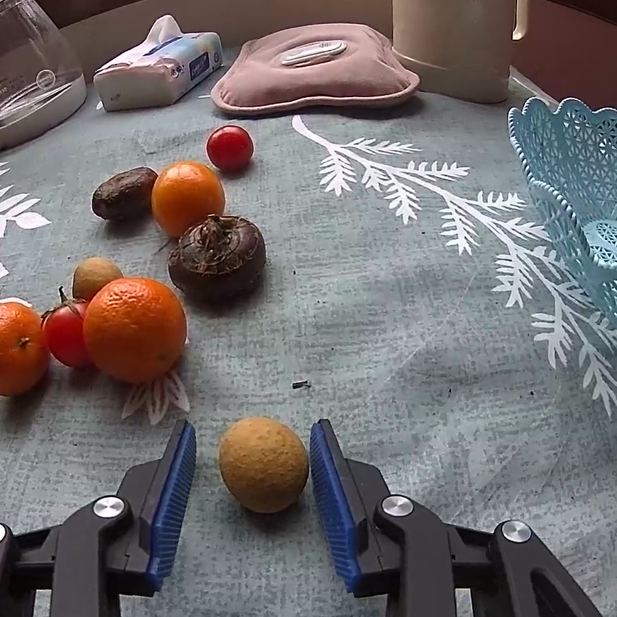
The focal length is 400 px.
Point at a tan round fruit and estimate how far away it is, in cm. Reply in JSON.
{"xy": [264, 466], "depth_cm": 10.4}
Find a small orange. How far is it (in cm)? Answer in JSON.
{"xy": [187, 198], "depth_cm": 18.3}
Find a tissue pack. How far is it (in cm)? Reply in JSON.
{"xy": [156, 71], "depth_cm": 31.2}
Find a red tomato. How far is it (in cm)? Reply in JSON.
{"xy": [229, 147], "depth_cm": 22.7}
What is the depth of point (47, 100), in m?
0.367
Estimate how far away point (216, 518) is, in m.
0.116
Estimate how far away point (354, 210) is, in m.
0.194
